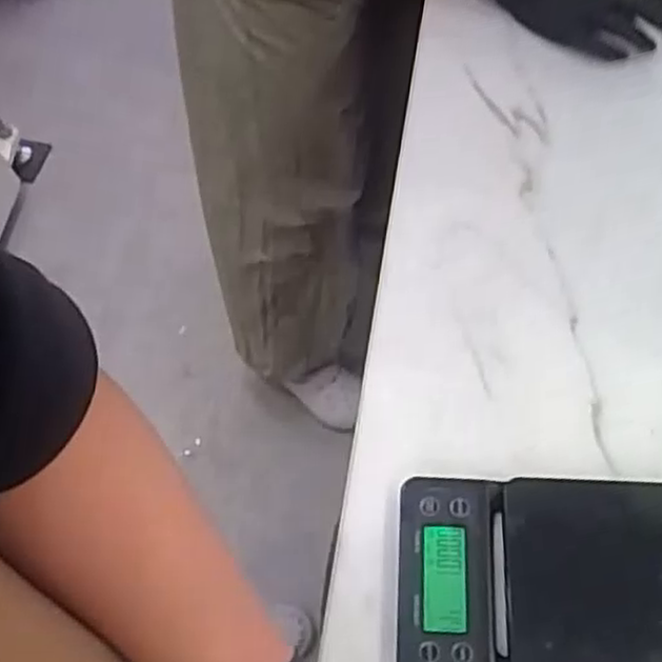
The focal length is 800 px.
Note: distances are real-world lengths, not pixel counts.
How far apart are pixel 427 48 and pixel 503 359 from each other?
1.039 ft

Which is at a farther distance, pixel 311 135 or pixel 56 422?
pixel 311 135

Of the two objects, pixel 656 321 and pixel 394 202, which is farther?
pixel 394 202

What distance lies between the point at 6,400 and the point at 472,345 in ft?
1.10

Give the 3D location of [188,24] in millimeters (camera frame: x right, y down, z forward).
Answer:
(-177, -383, 1037)

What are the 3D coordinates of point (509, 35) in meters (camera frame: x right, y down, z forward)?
(0.159, -0.262, 0.715)

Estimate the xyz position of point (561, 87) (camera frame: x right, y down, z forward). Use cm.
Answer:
(20.3, -21.4, 70.3)

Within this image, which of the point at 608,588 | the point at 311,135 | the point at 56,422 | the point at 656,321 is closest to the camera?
the point at 56,422

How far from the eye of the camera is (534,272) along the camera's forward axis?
0.62 m

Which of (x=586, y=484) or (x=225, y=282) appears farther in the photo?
(x=225, y=282)

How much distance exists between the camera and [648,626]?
0.46 meters

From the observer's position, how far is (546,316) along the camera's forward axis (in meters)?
0.60

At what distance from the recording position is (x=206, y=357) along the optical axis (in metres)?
1.74

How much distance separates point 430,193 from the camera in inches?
26.01

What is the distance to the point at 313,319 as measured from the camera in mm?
1339

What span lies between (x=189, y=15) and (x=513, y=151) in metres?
0.53

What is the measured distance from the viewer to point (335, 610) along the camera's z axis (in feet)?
1.57

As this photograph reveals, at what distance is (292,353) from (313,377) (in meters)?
0.12

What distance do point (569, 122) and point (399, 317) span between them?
249mm

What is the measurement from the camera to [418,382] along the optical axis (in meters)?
0.57

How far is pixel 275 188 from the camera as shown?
116.1 centimetres

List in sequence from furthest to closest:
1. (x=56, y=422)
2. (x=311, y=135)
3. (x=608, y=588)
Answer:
(x=311, y=135) > (x=608, y=588) > (x=56, y=422)

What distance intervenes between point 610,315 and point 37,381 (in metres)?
0.41
